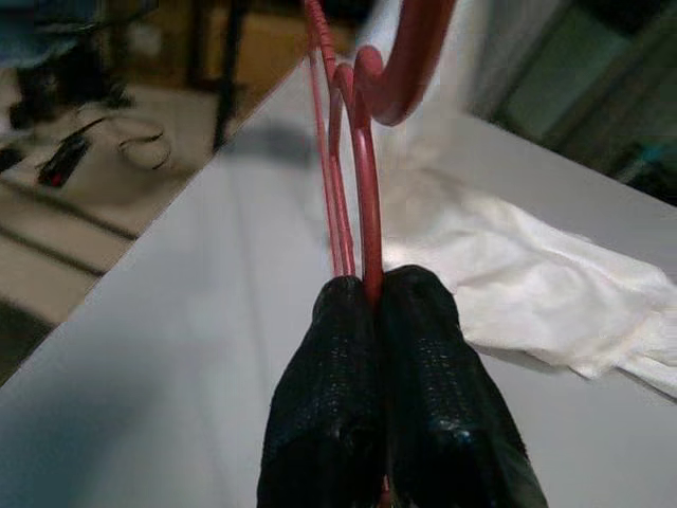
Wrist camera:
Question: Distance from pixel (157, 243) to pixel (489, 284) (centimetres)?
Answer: The estimated distance from pixel (157, 243) to pixel (489, 284) is 26.1 centimetres.

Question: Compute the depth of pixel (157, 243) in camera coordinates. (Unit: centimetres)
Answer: The camera is separated from pixel (157, 243) by 30.0 centimetres.

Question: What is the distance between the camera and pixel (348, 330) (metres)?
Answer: The camera is separated from pixel (348, 330) by 0.072 metres.

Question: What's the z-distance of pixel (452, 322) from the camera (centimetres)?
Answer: The distance between the lens and pixel (452, 322) is 7.6 centimetres.

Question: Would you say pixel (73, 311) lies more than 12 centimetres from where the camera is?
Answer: Yes.

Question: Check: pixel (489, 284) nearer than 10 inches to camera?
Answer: No.

